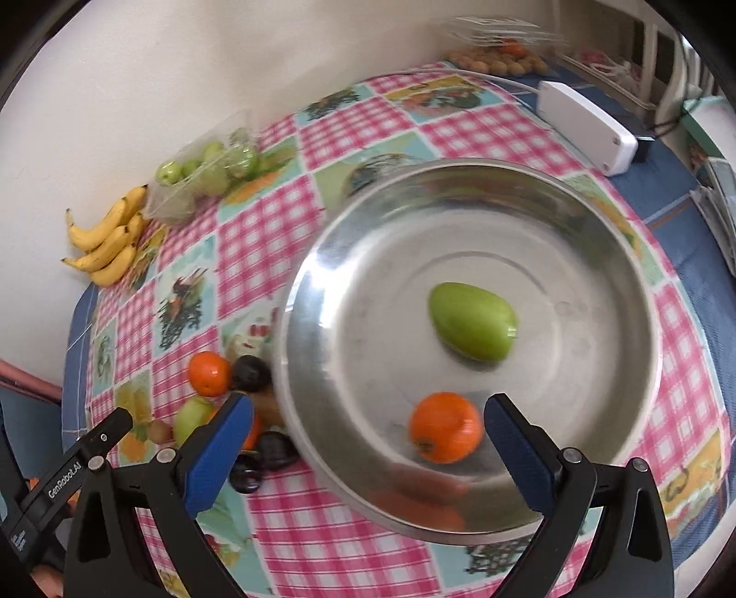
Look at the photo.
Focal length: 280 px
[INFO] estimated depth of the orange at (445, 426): 0.121 meters
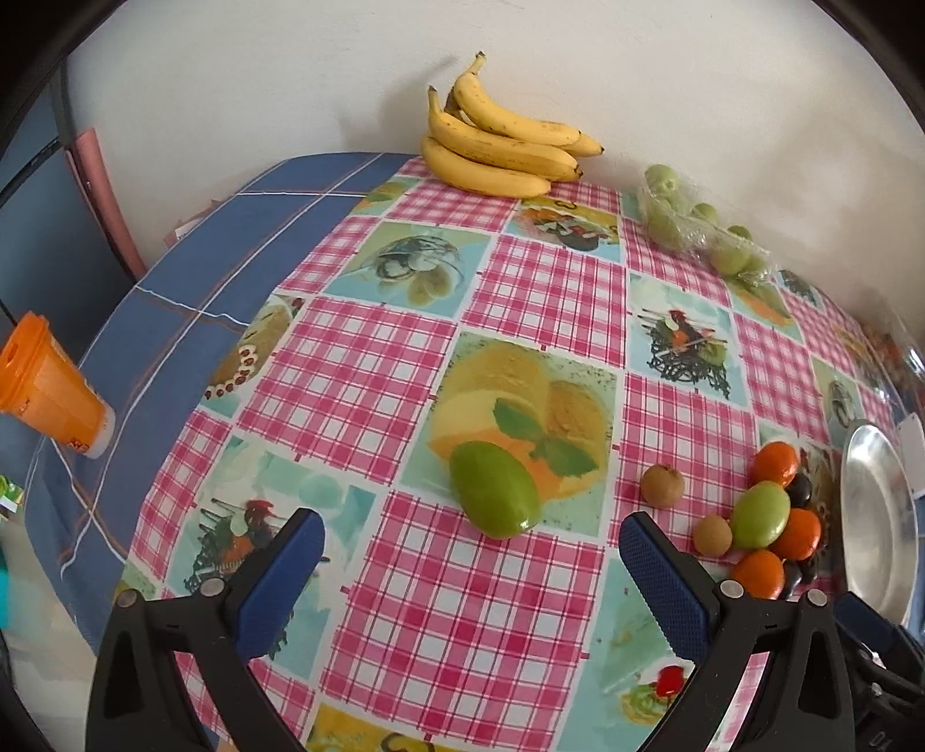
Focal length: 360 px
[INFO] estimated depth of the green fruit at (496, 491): 0.161 meters
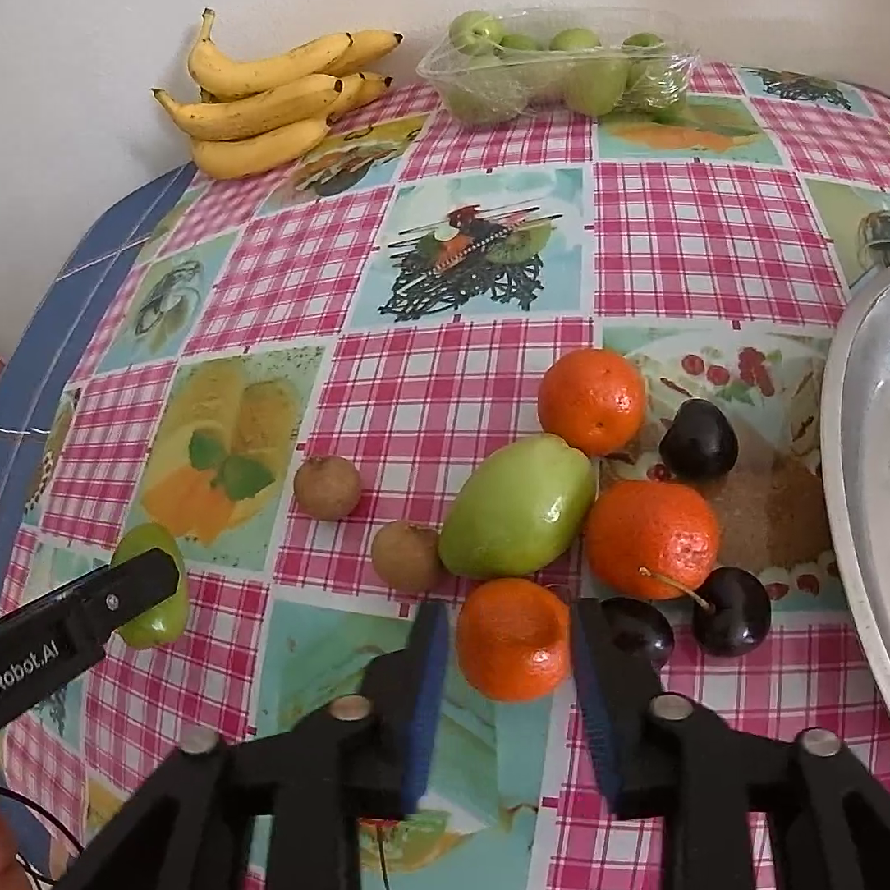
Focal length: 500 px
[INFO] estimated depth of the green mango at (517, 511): 0.145 meters
